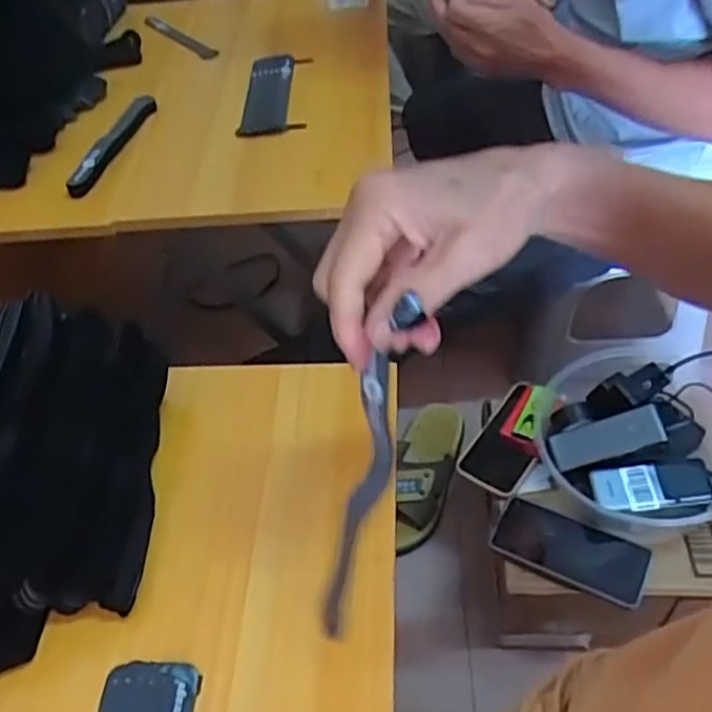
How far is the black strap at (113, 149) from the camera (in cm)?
80.7
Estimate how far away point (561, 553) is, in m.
0.775
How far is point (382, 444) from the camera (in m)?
0.343
